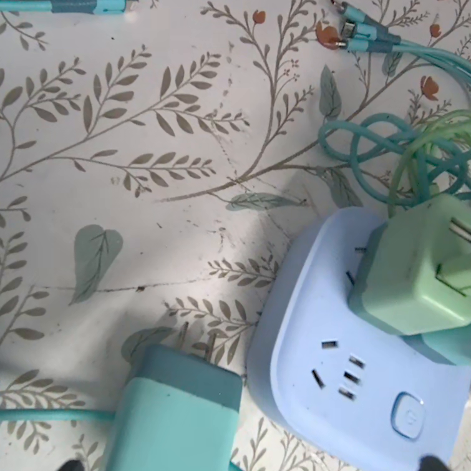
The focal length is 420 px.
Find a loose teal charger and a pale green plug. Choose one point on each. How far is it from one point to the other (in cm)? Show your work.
Loose teal charger: at (169, 438), depth ≈ 14.1 cm
Pale green plug: at (412, 269), depth ≈ 14.1 cm
Difference across the image ≈ 9.7 cm
Depth difference = 14.1 - 14.1 = 0.0 cm
Straight-line distance = √(difference across the image² + depth difference²) = √(9.7² + 0.0²) = 9.7 cm
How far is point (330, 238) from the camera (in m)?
0.182
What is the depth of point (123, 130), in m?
0.188
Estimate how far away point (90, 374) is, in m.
0.166
